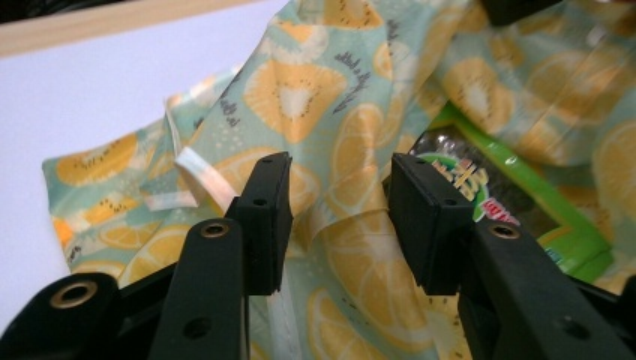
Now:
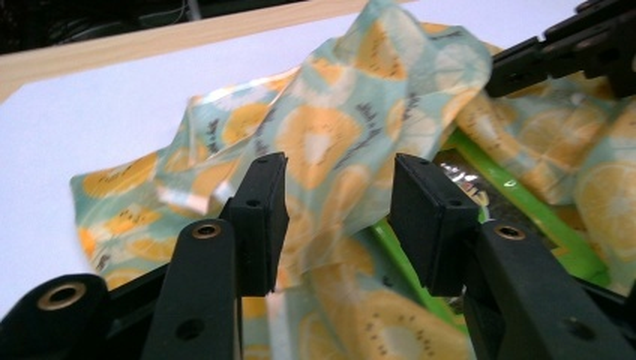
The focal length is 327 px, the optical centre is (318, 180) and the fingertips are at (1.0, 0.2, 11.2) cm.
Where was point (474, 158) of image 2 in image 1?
[473, 134]
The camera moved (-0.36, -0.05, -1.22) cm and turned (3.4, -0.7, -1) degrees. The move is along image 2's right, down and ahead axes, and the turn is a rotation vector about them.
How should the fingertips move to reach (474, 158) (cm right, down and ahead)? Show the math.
In image 1: (473, 134)
Lens distortion: small
With the camera's turn undone = (473, 134) rotated by (-3.4, 0.7, 1) degrees = (478, 156)
Shift in x = 478 - 474 = 4 px, too small to triangulate
Estimated depth ≈ 22.3 cm
Right of the camera ≈ 10.8 cm
Down from the camera ≈ -1.5 cm
From the fingertips = (right, down, depth) - fingertips = (10.8, -1.5, 22.3) - (1.0, 0.2, 11.2) = (9.8, -1.7, 11.1) cm
Between the fingers? no
